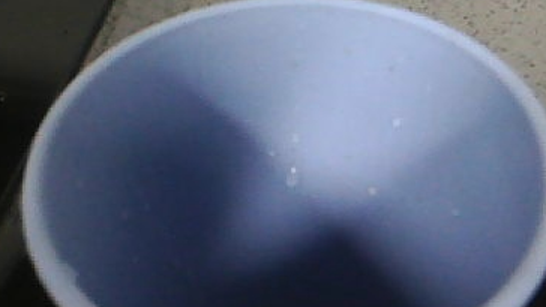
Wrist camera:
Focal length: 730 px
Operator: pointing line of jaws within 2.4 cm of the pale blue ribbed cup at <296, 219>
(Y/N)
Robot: Y.
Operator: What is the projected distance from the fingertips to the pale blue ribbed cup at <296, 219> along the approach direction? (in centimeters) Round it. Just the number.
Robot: 3
